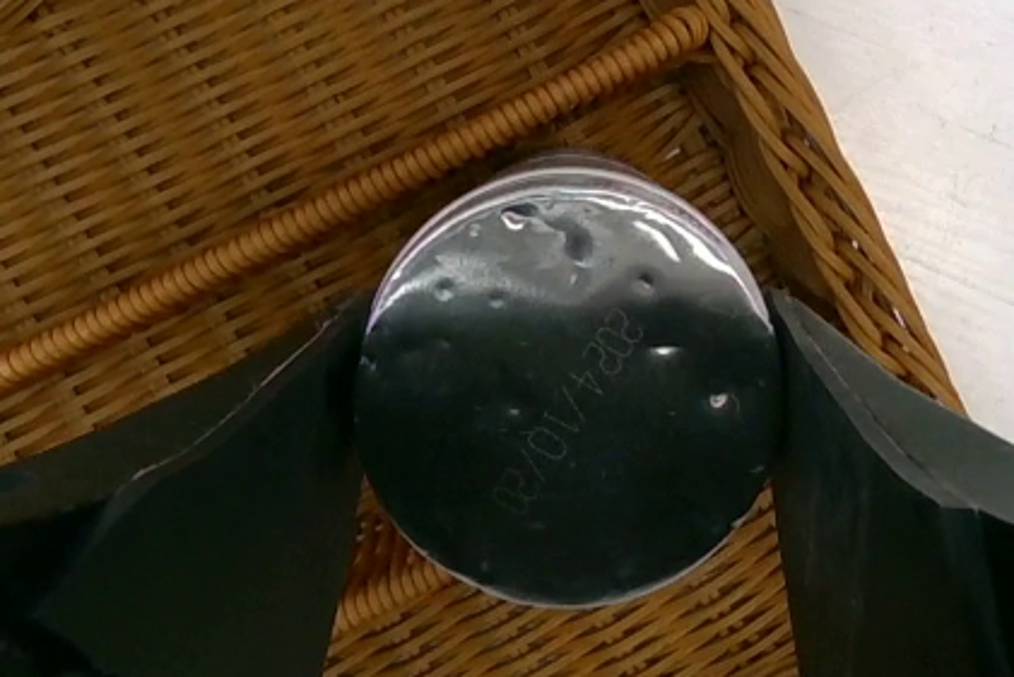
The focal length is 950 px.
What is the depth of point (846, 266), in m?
0.227
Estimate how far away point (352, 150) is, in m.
0.270
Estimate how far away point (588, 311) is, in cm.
11.9
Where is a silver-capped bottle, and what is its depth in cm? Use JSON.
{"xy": [569, 379], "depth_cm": 12.0}
